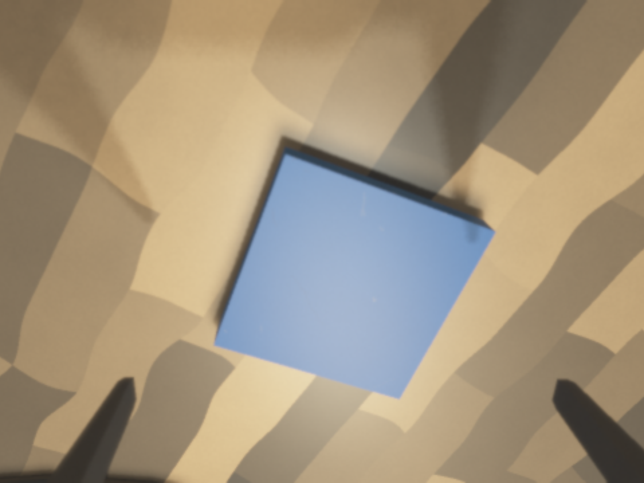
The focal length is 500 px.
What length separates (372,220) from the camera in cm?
11.7

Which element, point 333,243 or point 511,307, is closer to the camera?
point 333,243

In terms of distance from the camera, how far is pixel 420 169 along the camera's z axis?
121mm

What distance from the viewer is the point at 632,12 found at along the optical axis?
11.1cm

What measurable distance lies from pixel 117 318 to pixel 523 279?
108 mm

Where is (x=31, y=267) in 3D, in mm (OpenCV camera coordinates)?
(-73, 7, 124)

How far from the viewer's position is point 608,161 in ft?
0.408

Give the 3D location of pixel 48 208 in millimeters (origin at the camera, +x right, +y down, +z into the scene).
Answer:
(-65, -8, 118)

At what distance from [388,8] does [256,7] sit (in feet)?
0.090

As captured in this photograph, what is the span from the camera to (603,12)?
4.35 inches

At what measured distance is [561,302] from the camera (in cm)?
14.0

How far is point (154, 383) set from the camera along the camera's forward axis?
5.53 inches

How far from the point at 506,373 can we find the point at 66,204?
0.417ft

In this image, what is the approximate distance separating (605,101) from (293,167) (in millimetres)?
73

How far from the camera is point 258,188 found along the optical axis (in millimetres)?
120
